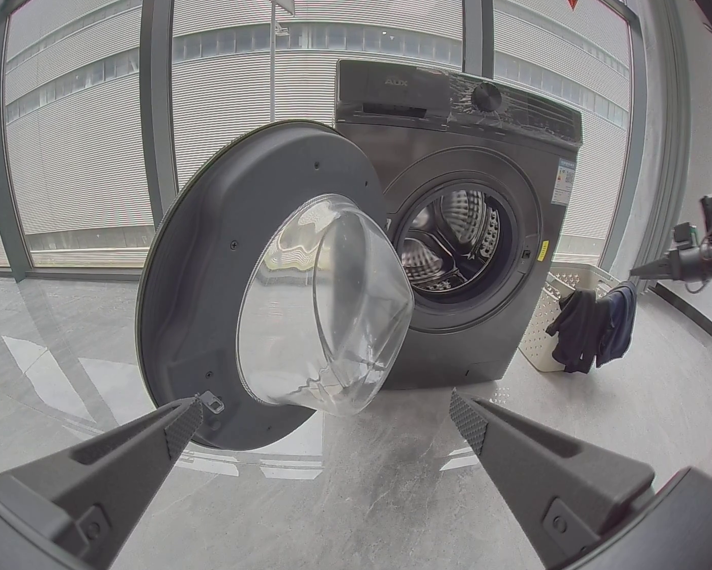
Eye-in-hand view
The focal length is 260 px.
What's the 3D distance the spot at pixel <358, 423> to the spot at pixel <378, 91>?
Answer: roughly 784 mm
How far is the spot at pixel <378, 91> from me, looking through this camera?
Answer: roughly 410 mm
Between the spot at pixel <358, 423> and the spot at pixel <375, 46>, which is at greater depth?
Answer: the spot at pixel <375, 46>
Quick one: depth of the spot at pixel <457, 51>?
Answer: roughly 953 mm
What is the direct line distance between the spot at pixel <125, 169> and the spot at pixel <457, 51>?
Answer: roughly 1761 mm
